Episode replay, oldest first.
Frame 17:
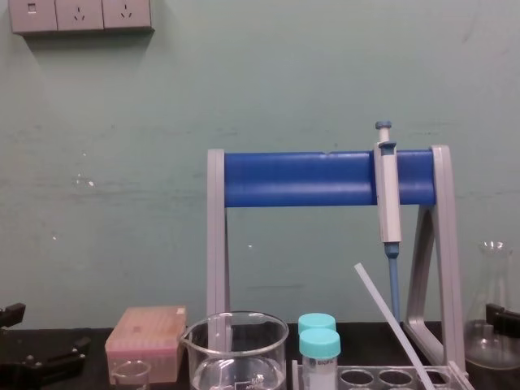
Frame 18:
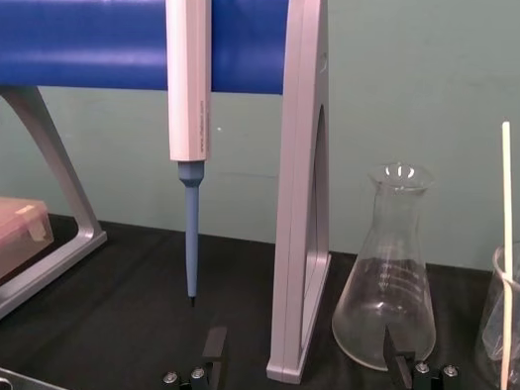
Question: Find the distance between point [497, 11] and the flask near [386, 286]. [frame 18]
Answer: 44.3 cm

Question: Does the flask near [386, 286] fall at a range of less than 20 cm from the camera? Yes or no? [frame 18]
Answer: No

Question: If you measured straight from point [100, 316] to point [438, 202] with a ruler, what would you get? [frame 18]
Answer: 52.5 cm

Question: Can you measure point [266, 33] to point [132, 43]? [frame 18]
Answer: 9.9 cm

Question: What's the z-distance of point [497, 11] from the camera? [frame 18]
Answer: 49.6 cm

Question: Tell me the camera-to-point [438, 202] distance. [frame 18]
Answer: 63.0 cm

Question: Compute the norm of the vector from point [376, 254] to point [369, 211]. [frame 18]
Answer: 42.2 cm

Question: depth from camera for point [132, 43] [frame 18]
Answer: 28.4 cm

